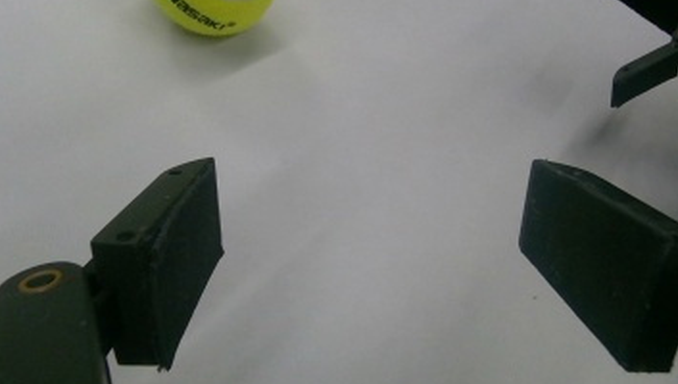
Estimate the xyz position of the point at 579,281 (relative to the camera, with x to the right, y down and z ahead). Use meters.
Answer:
(0.048, 0.018, 0.085)

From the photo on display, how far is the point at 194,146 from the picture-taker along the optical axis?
0.191 metres

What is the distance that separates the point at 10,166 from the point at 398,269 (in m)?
0.168

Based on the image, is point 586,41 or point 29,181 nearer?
point 29,181

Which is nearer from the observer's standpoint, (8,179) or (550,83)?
(8,179)

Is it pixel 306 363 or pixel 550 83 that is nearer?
pixel 306 363

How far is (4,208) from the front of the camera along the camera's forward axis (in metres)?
0.154

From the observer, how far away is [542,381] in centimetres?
18.7

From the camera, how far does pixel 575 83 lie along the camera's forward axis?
0.311 metres

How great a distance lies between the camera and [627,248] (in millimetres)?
75

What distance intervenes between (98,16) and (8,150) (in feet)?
0.288

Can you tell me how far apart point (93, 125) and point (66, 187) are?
32 mm

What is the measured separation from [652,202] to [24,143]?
34.8 cm

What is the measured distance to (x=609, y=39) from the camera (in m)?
0.359

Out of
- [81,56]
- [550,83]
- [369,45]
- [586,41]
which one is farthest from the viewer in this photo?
[586,41]

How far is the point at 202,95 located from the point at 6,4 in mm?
105

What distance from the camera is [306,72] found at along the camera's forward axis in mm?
235

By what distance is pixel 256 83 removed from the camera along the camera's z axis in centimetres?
22.0

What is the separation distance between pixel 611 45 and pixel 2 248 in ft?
1.428

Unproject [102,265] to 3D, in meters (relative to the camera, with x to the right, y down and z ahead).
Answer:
(-0.038, 0.012, 0.066)

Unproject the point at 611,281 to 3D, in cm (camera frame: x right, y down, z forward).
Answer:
(5.0, 1.6, 7.8)

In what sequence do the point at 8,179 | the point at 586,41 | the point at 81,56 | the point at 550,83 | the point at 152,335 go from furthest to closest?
the point at 586,41
the point at 550,83
the point at 81,56
the point at 8,179
the point at 152,335

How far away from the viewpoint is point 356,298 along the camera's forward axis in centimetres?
17.9
